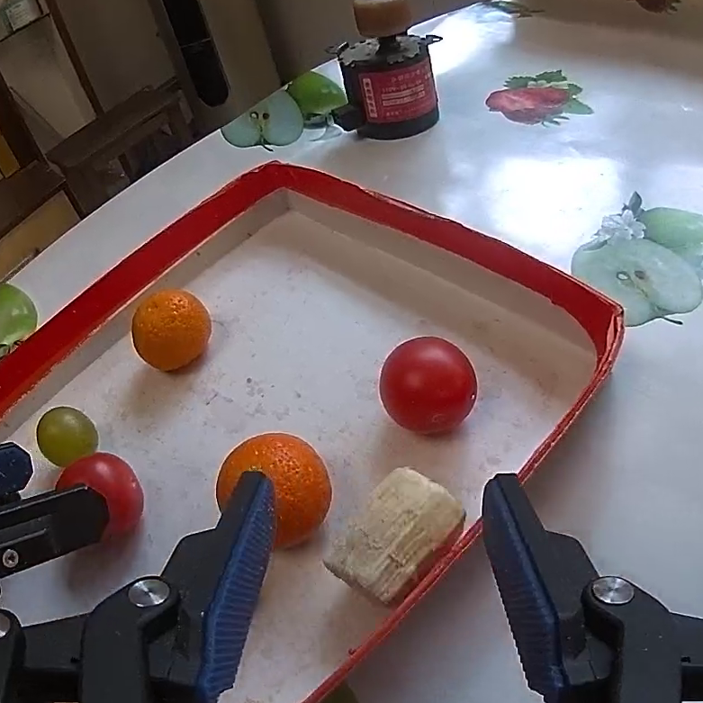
[request] Shifting the small round orange at (288, 461) which way, left or right in the camera view, would widen the horizontal gap between it and the round red tomato at (428, 379)?
[reply] Left.
[request] If a card slides sideways across the lens and the small round orange at (288, 461) is still visible after the round red tomato at (428, 379) is hidden, which side did the card come from, left or right?
[reply] Right.
